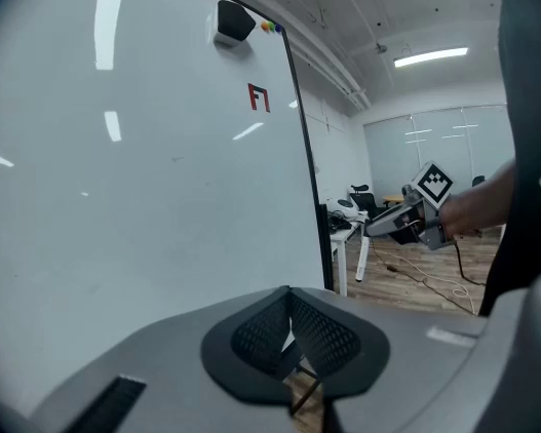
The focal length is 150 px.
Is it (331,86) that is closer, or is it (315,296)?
(315,296)

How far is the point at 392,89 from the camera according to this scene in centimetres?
193.1

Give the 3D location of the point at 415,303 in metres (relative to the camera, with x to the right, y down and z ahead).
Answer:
(1.358, 0.856, 1.010)

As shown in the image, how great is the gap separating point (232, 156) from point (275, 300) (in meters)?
0.211

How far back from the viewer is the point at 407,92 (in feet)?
5.836

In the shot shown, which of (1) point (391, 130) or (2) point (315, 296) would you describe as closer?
(2) point (315, 296)

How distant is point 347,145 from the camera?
2573 mm

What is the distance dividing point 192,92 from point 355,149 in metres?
3.523

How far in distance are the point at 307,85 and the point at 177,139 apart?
2.524m

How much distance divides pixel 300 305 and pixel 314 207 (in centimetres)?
32.1

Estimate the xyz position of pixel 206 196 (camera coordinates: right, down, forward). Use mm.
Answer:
(-88, -27, 205)

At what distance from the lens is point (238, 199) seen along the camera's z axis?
24.0cm

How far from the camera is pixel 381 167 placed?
105.25 inches

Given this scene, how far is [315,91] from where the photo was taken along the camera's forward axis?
1.931 m

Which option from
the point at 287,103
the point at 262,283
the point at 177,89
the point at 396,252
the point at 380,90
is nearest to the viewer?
the point at 177,89

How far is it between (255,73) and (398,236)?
465 millimetres

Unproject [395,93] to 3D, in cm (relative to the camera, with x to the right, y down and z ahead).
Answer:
(238.0, -239.0, 193.1)

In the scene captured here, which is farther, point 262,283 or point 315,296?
point 262,283

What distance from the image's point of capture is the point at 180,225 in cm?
18.2

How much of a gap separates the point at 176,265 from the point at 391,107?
381.9 centimetres

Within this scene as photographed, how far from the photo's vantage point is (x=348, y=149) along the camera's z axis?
8.557ft

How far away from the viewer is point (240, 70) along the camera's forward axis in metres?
0.222

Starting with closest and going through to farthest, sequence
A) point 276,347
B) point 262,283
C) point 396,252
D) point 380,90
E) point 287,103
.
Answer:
point 276,347 < point 262,283 < point 287,103 < point 396,252 < point 380,90
